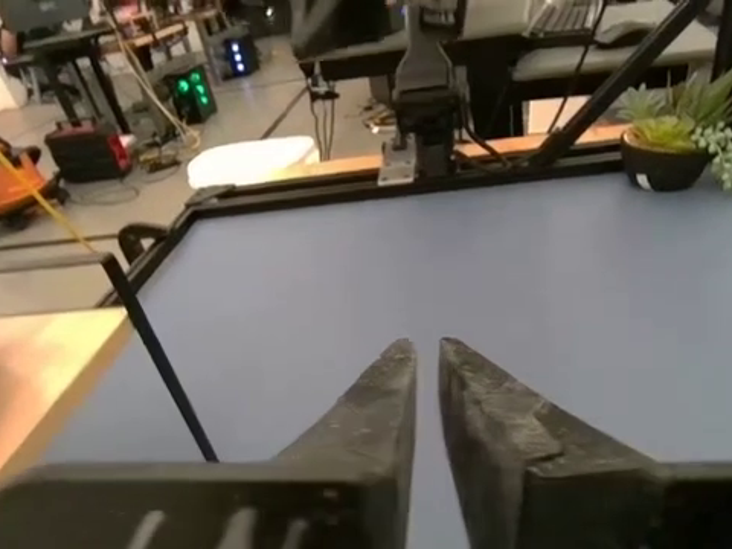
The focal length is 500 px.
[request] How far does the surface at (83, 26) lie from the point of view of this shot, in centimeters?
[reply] About 424.6 centimeters
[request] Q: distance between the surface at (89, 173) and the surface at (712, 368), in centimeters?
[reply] About 458.5 centimeters
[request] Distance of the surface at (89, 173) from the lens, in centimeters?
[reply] About 409.0 centimeters
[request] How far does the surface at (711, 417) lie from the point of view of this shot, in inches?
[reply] About 12.4 inches
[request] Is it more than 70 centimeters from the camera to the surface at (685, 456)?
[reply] No
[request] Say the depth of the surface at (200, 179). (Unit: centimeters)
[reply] About 170.2 centimeters
